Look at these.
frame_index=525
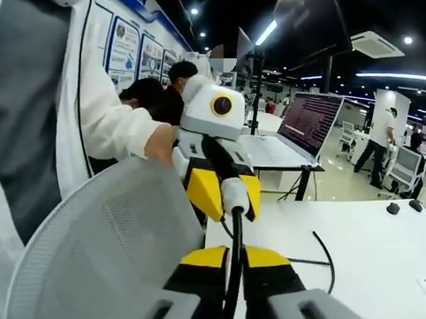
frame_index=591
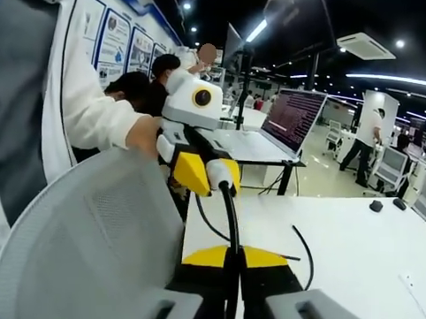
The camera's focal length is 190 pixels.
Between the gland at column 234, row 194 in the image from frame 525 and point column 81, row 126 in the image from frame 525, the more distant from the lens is point column 81, row 126 in the image from frame 525.
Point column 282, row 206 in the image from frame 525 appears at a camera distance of 56 cm.
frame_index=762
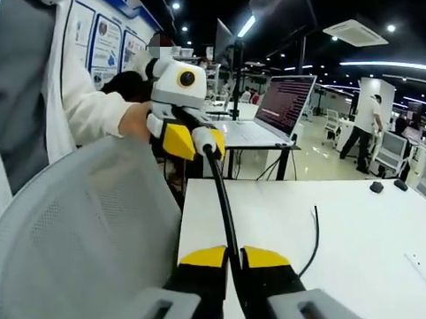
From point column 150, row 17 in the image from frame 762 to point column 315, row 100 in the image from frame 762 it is 498 cm.
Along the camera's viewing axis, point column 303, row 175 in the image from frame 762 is 249 cm out.
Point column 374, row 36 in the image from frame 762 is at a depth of 164 cm.
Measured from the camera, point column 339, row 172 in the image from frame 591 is 318 cm away.
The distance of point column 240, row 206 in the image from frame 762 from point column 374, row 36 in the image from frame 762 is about 349 cm.
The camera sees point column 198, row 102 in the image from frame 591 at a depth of 24 cm.
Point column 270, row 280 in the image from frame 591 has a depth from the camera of 7 cm.
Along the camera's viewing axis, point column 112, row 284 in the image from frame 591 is 19 cm out.
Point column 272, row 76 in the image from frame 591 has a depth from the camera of 453 cm.
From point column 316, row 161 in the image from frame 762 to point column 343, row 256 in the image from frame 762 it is 319 cm.
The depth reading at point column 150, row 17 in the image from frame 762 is 237 cm.
